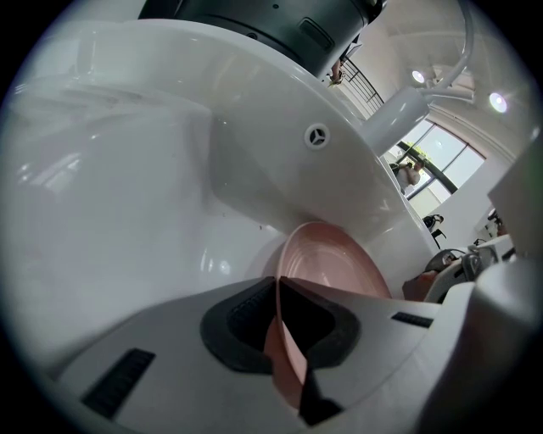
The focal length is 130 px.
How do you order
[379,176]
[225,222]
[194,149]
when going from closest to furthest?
[194,149] < [225,222] < [379,176]

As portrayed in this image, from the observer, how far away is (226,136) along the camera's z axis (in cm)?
10.2

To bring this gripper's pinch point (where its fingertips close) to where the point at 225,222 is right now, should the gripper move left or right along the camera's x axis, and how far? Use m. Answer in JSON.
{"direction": "left", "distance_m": 0.059}

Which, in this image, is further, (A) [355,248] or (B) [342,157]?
(A) [355,248]

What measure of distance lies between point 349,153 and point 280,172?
0.276ft

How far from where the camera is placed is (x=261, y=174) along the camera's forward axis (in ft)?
0.439

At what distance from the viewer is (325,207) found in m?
0.174

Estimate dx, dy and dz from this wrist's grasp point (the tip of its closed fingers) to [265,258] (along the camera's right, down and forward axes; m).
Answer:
(-0.017, -0.001, 0.034)

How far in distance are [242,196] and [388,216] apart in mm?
272

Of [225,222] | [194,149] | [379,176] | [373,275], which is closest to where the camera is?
[194,149]

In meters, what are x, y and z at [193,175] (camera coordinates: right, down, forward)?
(-0.066, -0.031, 0.092)

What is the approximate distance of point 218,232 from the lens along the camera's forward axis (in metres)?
0.119

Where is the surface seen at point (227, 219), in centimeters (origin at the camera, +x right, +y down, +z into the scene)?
(-4.9, 0.5, 13.2)

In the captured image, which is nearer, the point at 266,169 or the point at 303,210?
the point at 266,169

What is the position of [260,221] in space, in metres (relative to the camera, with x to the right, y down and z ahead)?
(-0.016, 0.009, 0.158)

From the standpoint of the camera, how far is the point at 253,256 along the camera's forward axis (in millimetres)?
136

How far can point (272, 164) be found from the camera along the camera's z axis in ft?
0.423

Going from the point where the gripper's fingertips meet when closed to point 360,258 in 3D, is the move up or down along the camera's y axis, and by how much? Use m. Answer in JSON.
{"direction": "down", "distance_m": 0.027}

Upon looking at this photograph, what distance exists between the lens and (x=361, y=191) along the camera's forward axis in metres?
0.162

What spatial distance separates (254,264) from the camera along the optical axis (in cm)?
13.6

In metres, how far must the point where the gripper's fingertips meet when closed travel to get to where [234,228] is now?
0.067

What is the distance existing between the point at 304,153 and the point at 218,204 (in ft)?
0.344

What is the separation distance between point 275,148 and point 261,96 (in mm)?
50

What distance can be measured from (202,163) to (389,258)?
36.7cm

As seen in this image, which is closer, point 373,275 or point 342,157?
point 342,157

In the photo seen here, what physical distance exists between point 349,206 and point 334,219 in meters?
0.031

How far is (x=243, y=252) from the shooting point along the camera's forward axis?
130 mm
